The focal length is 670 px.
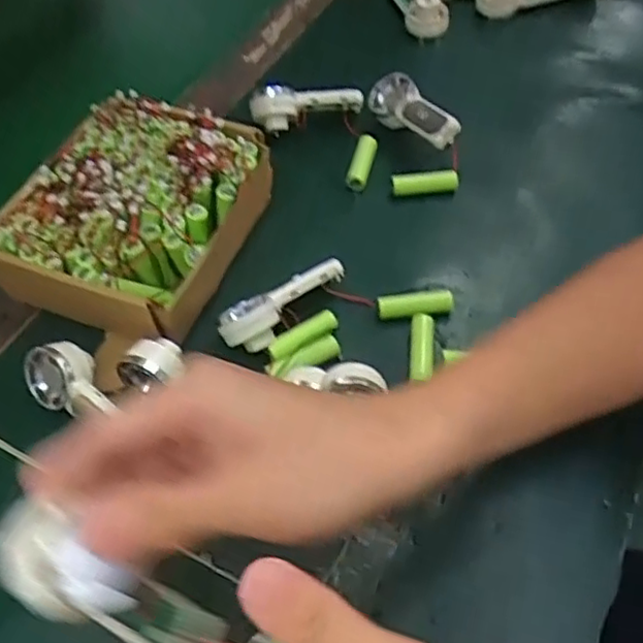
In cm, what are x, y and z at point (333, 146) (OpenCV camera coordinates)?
(1.0, -14.3, 54.7)

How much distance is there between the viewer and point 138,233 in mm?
429

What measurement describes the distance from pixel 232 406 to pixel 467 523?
0.625 feet

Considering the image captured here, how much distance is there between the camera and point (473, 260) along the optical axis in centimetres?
49.4

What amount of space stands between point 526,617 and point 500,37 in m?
0.50

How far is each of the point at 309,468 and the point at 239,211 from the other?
264 millimetres

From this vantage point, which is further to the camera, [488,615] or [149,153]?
[149,153]

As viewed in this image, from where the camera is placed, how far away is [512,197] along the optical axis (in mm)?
516

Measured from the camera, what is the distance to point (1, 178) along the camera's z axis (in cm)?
112.0

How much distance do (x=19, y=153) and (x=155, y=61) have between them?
1.116 feet

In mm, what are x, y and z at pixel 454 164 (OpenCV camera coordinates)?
(102, -120, 516)

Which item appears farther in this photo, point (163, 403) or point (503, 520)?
point (503, 520)

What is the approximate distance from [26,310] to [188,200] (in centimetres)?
13.9

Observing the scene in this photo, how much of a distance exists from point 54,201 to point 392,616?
0.33 m

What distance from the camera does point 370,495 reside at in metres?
0.25

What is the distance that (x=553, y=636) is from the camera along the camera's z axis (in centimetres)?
34.5

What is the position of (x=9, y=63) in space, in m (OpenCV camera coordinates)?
(-0.466, -0.386, 0.996)

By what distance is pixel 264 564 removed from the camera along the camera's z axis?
0.21 meters

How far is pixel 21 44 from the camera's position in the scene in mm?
978

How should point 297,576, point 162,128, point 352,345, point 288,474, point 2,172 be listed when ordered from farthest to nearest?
1. point 2,172
2. point 162,128
3. point 352,345
4. point 288,474
5. point 297,576

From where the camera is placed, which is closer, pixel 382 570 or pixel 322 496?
pixel 322 496

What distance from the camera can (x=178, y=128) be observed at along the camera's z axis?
480 millimetres

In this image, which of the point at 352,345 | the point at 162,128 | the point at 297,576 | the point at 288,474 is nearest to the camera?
the point at 297,576
